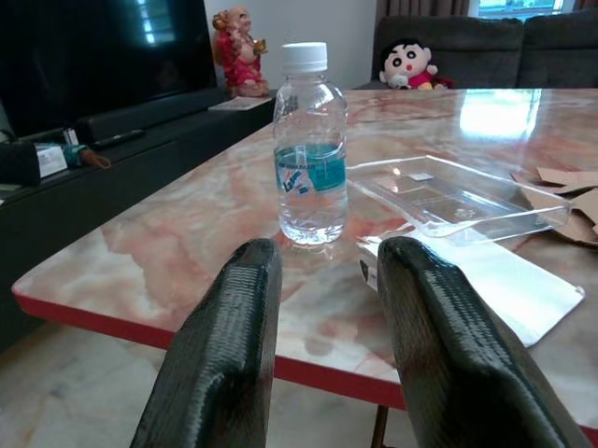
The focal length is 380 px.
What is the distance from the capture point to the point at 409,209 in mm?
305

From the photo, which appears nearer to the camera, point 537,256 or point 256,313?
point 256,313

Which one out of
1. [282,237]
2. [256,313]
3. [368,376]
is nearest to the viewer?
[256,313]

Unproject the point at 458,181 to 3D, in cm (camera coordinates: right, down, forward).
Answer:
(14.8, -3.9, 36.0)

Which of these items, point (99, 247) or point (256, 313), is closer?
point (256, 313)

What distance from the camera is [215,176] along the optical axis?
1.484ft

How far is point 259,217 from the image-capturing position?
345 millimetres

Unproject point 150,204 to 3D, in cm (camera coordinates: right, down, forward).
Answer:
(-15.8, -1.7, 38.4)

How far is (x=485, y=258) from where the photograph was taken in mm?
245

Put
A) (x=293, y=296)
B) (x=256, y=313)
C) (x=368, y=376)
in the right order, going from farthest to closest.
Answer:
(x=293, y=296), (x=368, y=376), (x=256, y=313)

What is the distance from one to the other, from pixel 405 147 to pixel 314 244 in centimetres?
27.2

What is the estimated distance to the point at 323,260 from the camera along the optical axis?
0.271 metres

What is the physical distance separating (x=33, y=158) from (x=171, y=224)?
0.767 meters

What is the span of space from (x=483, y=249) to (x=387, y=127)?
1.273 feet

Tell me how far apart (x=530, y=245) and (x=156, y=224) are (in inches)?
12.08

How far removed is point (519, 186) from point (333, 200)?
0.593 feet

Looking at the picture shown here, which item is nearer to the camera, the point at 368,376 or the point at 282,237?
the point at 368,376

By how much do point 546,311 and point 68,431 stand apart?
1130 mm

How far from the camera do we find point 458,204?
1.045 ft

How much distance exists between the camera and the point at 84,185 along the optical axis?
3.261 feet

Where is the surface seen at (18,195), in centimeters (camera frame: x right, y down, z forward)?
(-65.4, -6.0, 84.7)

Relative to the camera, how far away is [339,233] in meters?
0.298

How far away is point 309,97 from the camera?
0.815ft
